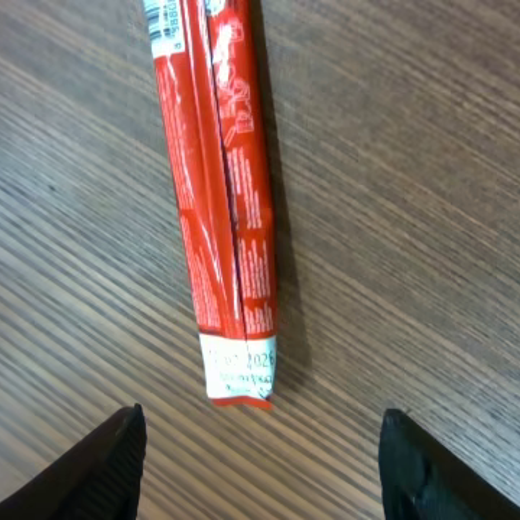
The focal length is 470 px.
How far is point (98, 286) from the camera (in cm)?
17.5
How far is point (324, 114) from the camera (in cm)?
12.8
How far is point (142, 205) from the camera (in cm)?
15.7
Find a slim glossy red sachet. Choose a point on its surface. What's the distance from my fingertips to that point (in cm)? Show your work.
Where the fingertips would meet: pixel (260, 430), depth ~ 9.5 cm
Slim glossy red sachet: pixel (200, 29), depth ~ 12.4 cm
Forward = object depth - fingertip depth = 12.4 - 9.5 = 2.9 cm
Right of the fingertips ~ -1.6 cm
Down from the fingertips ~ -9.6 cm
Distance = sqrt(forward**2 + right**2 + down**2) = sqrt(2.9**2 + (-1.6)**2 + (-9.6)**2) = 10.2 cm
